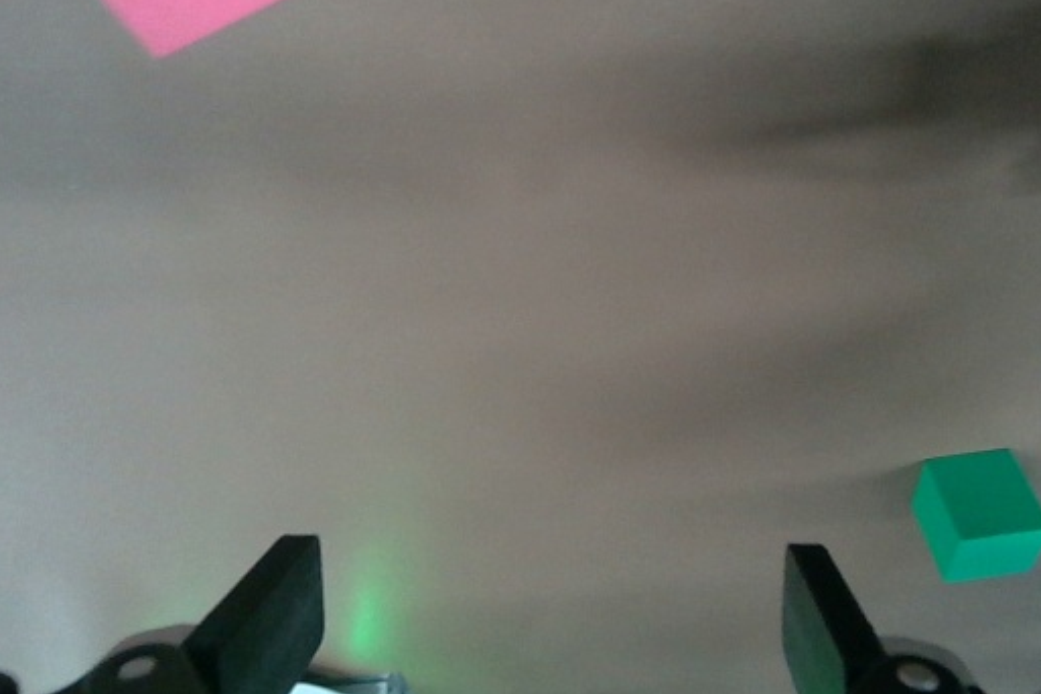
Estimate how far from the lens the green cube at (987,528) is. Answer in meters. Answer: 0.407 m
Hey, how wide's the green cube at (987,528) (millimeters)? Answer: 64 mm
